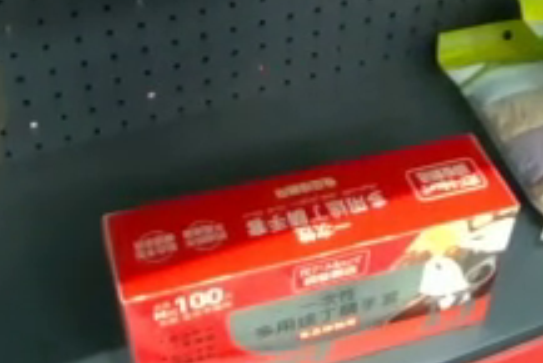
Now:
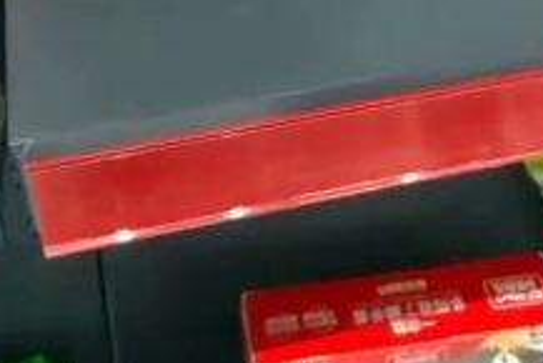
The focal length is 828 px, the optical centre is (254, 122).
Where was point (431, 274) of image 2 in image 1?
[340, 170]
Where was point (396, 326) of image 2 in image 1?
[302, 233]
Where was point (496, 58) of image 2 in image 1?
out of view
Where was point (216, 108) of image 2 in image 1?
out of view
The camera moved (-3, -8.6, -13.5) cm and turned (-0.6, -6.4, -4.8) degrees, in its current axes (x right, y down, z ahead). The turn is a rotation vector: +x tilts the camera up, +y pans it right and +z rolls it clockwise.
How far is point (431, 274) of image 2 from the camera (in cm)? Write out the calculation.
Match in image 1: (340, 170)
Lens distortion: small
Corrected for the turn = (340, 170) rotated by (0.6, 6.4, 4.8) degrees = (431, 173)
Shift in y = 173 − 274 = -101 px
Pixels from centre = 173 − 122 = 51 px
Depth = (focal length × move down − pixels from centre × move ahead) / shift = (828 × (-8.6) − 51 × (-13.5)) / (-101) = (-7120.8 − (-688.5)) / (-101) = -6432.3 / (-101) = 63.7 cm
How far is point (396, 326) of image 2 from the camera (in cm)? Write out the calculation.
Match in image 1: (302, 233)
Lens distortion: small
Corrected for the turn = (302, 233) rotated by (0.6, 6.4, 4.8) degrees = (386, 233)
Shift in y = 233 − 326 = -93 px
Pixels from centre = 233 − 122 = 111 px
Depth = (focal length × move down − pixels from centre × move ahead) / shift = (828 × (-8.6) − 111 × (-13.5)) / (-93) = (-7120.8 − (-1498.5)) / (-93) = -5622.3 / (-93) = 60.5 cm
